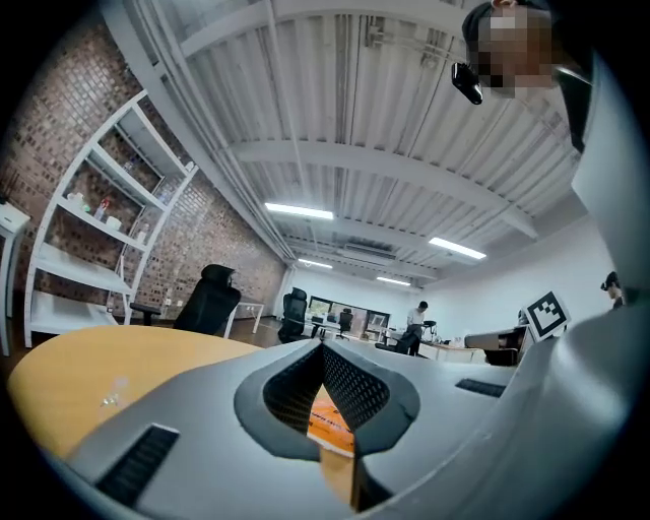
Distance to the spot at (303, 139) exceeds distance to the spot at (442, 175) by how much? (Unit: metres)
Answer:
In this image, the spot at (303, 139) is behind the spot at (442, 175) by roughly 0.25 metres.
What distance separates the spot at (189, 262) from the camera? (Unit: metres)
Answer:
The spot at (189, 262) is at a depth of 1.97 metres.
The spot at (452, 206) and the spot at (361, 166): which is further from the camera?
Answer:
Given the spot at (452, 206) and the spot at (361, 166), the farther one from the lens is the spot at (452, 206).
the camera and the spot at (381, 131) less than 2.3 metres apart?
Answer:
yes
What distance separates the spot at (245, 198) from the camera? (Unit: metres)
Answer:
Looking through the camera, the spot at (245, 198) is about 2.63 metres away.
